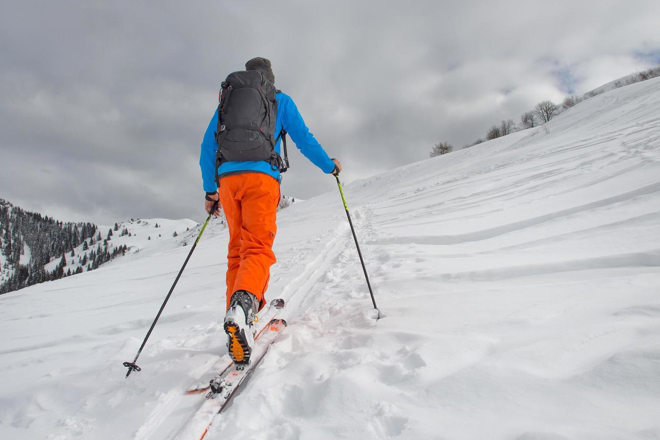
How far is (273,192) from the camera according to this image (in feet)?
7.63

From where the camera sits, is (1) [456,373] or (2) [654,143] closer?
(1) [456,373]

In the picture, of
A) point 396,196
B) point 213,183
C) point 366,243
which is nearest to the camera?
point 213,183

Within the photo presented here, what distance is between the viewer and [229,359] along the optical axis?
2.02 meters

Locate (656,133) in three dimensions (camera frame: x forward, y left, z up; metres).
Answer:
(6.84, -7.73, 2.05)

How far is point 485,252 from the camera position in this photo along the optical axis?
3285mm

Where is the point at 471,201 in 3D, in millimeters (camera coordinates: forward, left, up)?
(6834, -3373, 454)

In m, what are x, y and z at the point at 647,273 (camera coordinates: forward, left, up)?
(1.94, -2.14, -0.36)

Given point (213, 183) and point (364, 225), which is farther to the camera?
point (364, 225)

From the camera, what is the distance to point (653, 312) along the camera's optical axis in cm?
139

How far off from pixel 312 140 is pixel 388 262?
75.6 inches

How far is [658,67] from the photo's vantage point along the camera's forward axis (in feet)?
117

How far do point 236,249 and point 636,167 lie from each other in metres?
6.29

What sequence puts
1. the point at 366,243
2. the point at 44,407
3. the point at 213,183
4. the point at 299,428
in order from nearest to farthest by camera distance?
the point at 299,428, the point at 44,407, the point at 213,183, the point at 366,243

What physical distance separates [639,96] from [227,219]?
79.5 ft

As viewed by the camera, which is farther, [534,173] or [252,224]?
[534,173]

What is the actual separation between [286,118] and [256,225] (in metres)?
1.06

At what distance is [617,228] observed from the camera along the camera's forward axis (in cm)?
285

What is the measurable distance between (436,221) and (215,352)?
15.8 feet

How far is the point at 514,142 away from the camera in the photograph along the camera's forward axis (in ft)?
75.6

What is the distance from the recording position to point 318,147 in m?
2.62

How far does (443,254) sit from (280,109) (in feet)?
8.32

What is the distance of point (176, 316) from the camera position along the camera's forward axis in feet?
10.1
